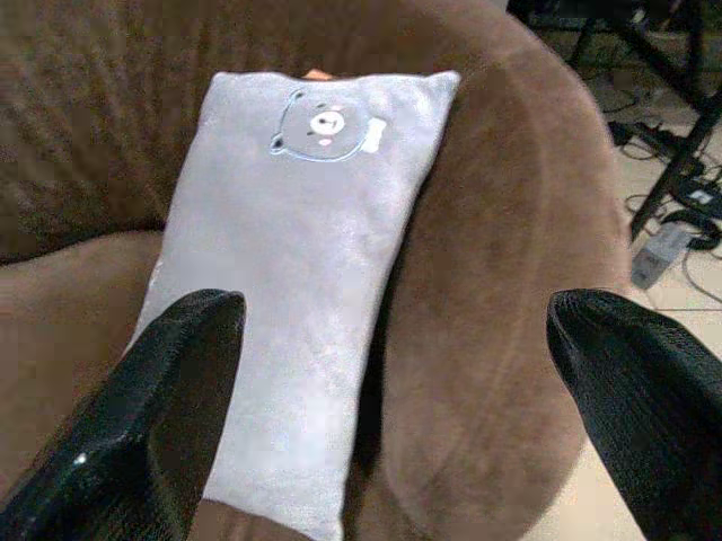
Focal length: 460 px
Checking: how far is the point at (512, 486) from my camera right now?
30.5 cm
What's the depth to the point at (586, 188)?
35.1 cm
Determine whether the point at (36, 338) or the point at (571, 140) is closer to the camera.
The point at (571, 140)
